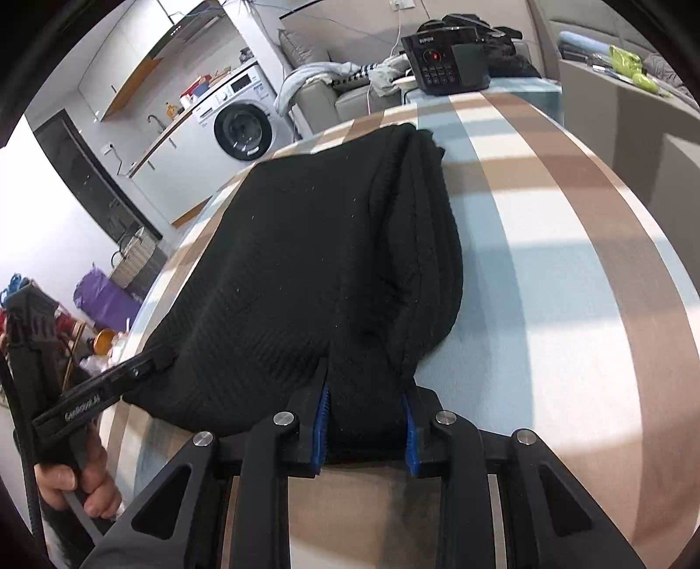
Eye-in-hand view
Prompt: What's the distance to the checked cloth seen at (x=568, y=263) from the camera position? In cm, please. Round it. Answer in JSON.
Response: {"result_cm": 13}

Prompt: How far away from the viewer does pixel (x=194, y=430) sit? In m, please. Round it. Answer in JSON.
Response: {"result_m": 0.14}

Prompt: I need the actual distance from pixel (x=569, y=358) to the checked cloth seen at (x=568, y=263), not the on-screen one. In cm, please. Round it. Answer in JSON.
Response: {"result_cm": 6}

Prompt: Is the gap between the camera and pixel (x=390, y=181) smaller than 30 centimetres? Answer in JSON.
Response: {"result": true}

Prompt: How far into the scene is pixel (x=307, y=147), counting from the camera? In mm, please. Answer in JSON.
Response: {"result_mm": 427}

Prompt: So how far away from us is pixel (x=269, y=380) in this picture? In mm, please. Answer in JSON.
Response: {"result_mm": 139}

